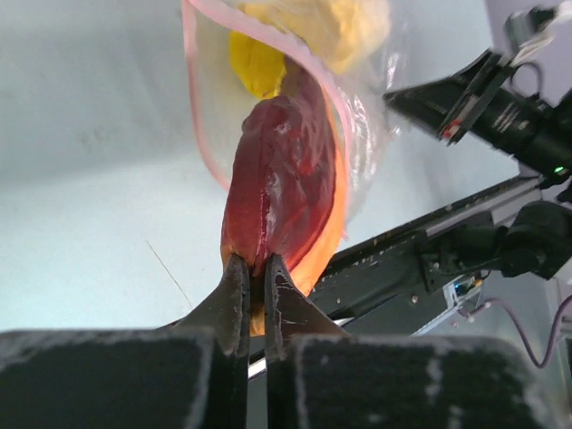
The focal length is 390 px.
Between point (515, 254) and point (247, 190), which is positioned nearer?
point (247, 190)

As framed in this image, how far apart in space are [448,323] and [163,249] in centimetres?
43.1

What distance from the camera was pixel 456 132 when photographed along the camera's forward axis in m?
0.427

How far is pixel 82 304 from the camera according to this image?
289 millimetres

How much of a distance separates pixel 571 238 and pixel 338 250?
26.2cm

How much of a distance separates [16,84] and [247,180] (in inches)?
9.70

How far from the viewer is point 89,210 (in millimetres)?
296

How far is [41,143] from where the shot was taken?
27.9cm

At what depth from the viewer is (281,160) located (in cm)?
13.4

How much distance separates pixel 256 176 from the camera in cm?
12.9

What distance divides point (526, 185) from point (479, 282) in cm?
24.6

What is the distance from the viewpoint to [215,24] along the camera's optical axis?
37.2 centimetres

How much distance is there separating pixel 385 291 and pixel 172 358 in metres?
0.486

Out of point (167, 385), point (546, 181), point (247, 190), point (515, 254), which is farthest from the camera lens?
point (515, 254)

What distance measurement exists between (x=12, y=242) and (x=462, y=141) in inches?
23.90

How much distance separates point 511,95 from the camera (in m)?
0.414

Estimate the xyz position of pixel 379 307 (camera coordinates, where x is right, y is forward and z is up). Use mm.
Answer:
(114, 483, -113)

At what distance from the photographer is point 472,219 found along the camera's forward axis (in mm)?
612

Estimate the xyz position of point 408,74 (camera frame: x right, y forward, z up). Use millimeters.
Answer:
(170, 550, 194)

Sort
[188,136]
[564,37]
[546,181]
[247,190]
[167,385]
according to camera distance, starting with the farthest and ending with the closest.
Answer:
[564,37] > [546,181] > [188,136] > [247,190] > [167,385]

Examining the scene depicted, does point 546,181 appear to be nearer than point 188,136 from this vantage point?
No

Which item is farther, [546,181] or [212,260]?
[546,181]

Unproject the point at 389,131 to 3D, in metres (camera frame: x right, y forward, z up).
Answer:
(0.134, 0.515, 0.109)
